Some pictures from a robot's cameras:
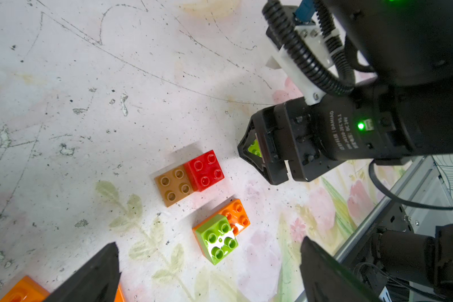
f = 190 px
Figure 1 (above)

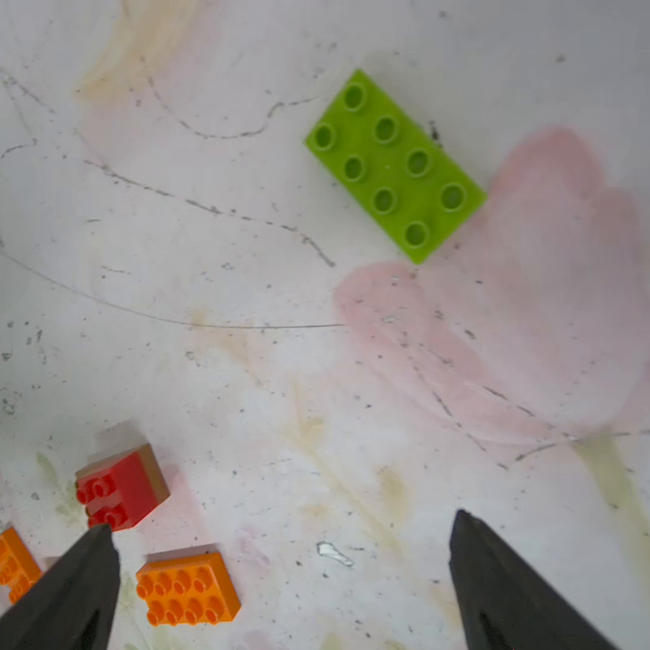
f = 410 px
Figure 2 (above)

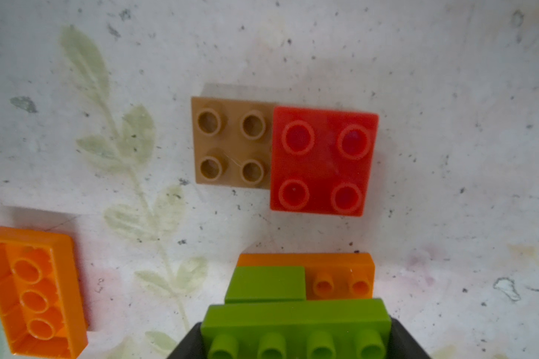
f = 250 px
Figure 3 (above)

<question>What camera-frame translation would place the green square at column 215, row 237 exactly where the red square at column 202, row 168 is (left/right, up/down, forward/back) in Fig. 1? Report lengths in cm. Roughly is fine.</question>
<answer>left by 1 cm, up by 6 cm and forward by 1 cm</answer>
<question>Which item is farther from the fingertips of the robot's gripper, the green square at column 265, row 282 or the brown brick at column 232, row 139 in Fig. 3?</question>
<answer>the brown brick</answer>
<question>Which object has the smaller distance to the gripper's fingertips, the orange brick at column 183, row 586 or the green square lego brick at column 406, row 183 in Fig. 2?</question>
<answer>the green square lego brick</answer>
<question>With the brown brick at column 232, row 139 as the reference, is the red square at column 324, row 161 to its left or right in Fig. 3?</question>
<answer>right</answer>
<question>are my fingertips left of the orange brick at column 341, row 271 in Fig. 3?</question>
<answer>yep</answer>
